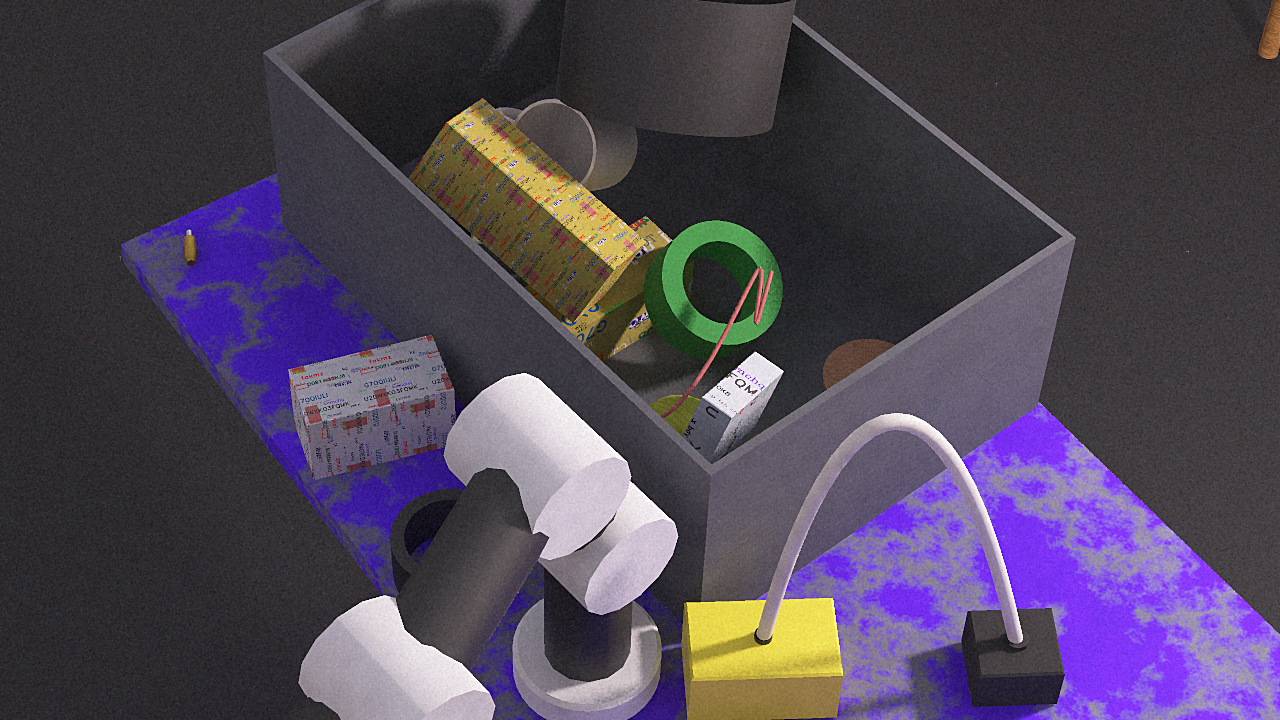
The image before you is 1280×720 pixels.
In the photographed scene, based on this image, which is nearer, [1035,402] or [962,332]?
[962,332]

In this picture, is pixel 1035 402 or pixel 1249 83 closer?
pixel 1035 402

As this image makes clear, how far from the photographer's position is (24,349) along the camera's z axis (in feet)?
10.363

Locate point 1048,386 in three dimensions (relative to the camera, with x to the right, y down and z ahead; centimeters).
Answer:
(51.1, 3.3, 316.4)

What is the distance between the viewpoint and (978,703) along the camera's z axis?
2050 millimetres

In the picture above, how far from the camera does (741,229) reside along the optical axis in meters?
2.245

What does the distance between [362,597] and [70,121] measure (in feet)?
2.939

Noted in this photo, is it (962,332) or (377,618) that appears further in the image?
(962,332)

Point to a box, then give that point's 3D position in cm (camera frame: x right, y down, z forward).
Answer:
(372,406), at (-22.7, 3.9, 214.5)

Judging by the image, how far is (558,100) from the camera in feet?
7.255

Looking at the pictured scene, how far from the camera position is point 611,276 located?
2172 mm

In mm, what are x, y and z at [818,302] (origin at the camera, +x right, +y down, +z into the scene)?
(165, -53, 2334)

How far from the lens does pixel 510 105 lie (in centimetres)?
249.0

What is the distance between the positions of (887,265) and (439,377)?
444 mm

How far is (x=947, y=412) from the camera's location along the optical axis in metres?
2.142

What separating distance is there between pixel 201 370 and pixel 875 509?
123.4cm

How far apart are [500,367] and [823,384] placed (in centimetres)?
31.1

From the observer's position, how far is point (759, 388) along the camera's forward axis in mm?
2090
